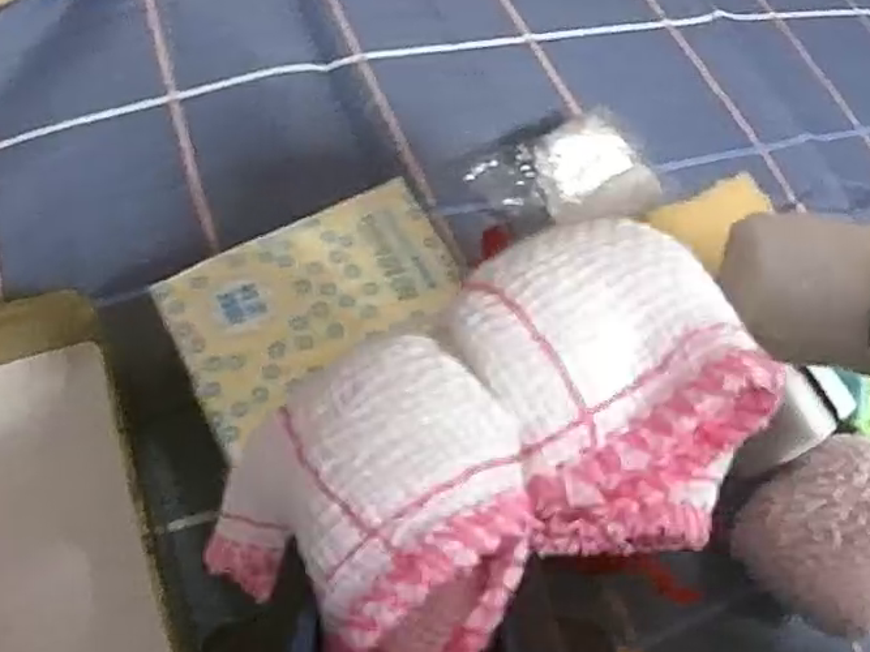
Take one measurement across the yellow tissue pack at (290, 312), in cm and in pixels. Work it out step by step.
Physical size ≈ 9.0 cm
Edges: (189, 376), (430, 225)
Size in pixels = √((430 − 189)² + (376 − 225)²) = 284 px
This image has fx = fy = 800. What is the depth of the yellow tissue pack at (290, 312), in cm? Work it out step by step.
Distance = focal length × physical size / size in pixels = 800 × 9.0 / 284 = 25.4 cm
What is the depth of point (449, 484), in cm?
9.9
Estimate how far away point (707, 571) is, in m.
0.27
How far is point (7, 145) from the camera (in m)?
0.31
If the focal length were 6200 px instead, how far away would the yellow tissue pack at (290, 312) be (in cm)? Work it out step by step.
Distance = focal length × physical size / size in pixels = 6200 × 9.0 / 284 = 196.5 cm
